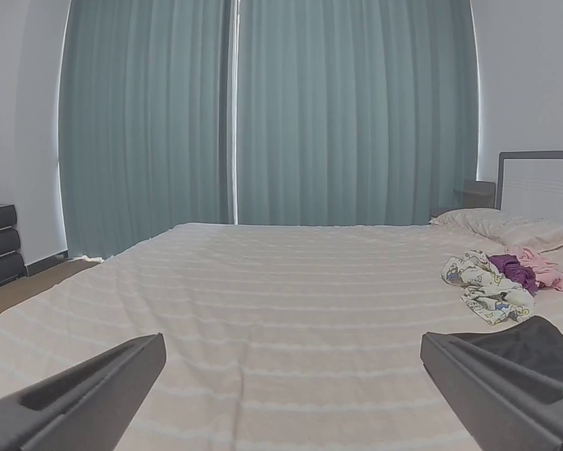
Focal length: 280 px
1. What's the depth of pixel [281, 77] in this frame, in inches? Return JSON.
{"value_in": 67.4}
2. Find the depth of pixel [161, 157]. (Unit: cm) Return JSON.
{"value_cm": 187.5}
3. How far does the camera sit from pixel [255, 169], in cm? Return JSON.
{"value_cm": 185.9}
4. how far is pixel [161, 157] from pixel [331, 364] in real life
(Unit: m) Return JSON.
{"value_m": 1.841}
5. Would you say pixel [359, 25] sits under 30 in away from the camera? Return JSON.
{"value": false}
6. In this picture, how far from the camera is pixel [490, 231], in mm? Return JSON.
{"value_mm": 1091}
